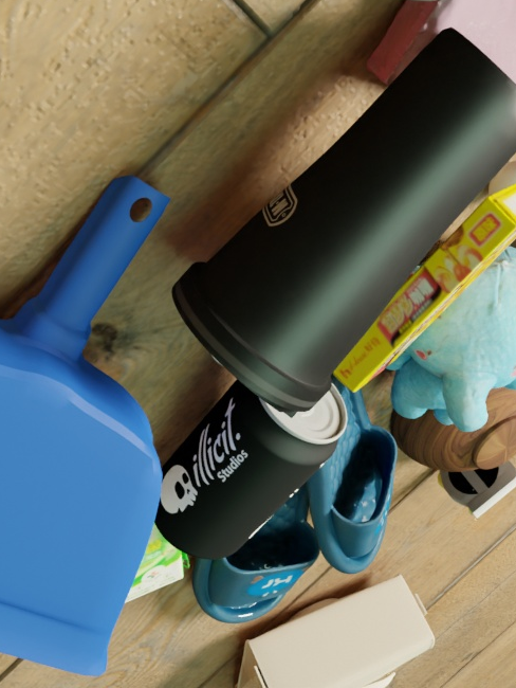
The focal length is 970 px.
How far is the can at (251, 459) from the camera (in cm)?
66.3
